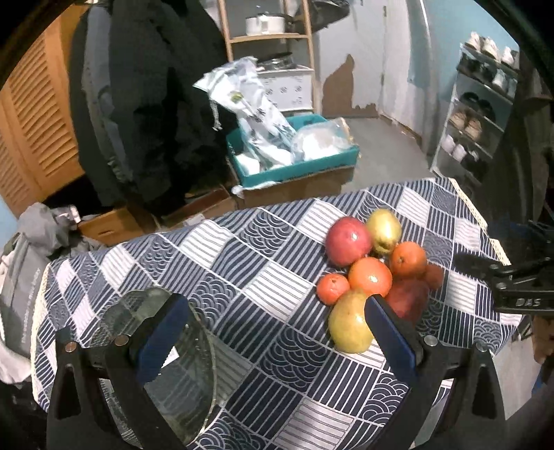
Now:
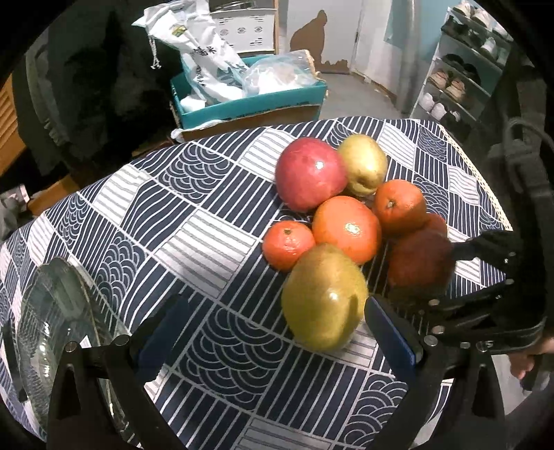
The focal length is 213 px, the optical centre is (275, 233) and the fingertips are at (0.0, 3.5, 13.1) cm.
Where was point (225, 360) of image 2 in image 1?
[289, 360]
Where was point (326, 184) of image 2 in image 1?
[358, 249]
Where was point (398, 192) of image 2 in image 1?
[406, 252]
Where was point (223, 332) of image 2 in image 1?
[289, 342]
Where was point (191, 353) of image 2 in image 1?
[267, 355]
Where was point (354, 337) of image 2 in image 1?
[371, 348]
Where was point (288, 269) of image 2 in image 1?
[332, 304]
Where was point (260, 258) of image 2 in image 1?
[314, 296]
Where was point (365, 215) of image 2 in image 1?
[382, 269]
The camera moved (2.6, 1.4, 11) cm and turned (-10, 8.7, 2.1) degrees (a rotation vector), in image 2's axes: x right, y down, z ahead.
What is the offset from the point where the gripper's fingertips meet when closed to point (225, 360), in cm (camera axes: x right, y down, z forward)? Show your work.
Same point in image 1: (289, 360)
Lens distortion: too large to triangulate
Depth by eye ≈ 14.5 cm
Right of the camera ≈ -4.0 cm
Down from the camera ≈ 10.2 cm
Offset = (right, down, depth) - fingertips = (-4.0, 10.2, 14.5) - (0.0, 3.5, 13.1) = (-4.0, 6.7, 1.4) cm
Between the fingers? no
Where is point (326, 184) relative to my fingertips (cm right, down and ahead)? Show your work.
Same point in image 1: (358, 249)
Lens distortion: too large to triangulate
Depth by eye ≈ 17.5 cm
Right of the camera ≈ 4.4 cm
Down from the camera ≈ -4.2 cm
Offset = (right, down, depth) - fingertips = (4.4, -4.2, 17.5) - (0.0, 3.5, 13.1) = (4.4, -7.7, 4.4) cm
Between the fingers? no
